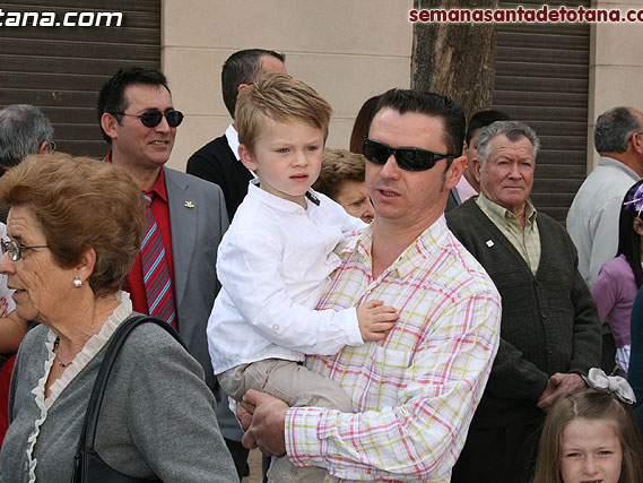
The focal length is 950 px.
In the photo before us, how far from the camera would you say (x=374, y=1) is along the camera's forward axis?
10175 mm

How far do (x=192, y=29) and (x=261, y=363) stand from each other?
699 cm

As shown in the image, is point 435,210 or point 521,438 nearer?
point 435,210

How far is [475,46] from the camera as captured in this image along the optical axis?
7339 mm

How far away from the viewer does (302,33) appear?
9.98m

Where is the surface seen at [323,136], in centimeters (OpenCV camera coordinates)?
(1, -41, 372)

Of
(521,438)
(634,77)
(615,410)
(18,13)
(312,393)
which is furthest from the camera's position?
(634,77)

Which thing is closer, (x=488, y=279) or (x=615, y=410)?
(x=488, y=279)

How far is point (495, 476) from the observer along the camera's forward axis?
189 inches

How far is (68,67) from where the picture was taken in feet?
30.8

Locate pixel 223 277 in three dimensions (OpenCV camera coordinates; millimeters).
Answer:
(-355, 130, 3410)

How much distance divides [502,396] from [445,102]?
6.78ft

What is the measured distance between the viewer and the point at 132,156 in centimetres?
475

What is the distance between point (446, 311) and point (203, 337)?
1.81m

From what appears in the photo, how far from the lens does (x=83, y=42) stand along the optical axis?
30.8 ft

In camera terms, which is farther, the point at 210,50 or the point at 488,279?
the point at 210,50

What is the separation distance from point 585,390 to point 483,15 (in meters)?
3.79

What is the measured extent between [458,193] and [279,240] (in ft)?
10.9

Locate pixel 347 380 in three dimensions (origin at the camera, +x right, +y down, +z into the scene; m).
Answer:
(0.09, 0.46, 3.12)

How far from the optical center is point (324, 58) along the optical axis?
1006 cm

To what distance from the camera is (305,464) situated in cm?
296

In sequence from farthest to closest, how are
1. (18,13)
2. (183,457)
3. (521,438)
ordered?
(18,13) > (521,438) > (183,457)

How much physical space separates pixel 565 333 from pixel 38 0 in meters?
6.47
